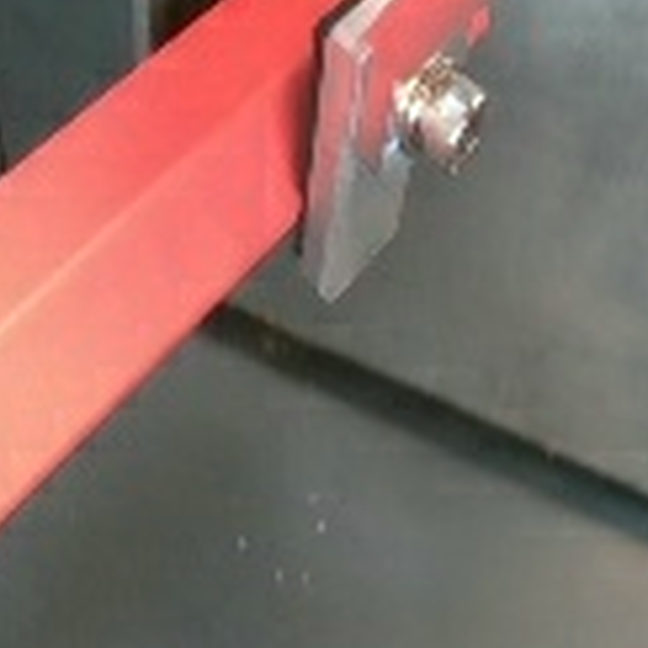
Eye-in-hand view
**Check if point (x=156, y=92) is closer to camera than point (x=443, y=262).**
Yes.

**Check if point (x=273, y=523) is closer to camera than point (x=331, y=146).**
No.

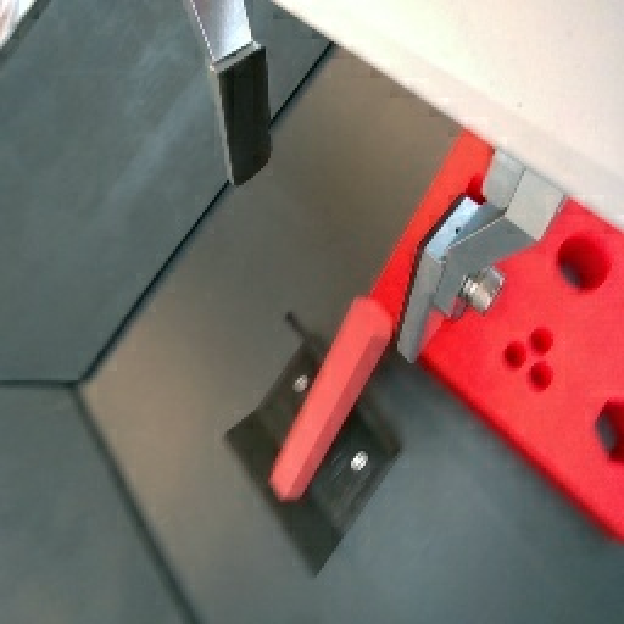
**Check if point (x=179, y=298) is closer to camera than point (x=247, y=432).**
No.

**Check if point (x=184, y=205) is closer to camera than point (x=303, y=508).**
No.

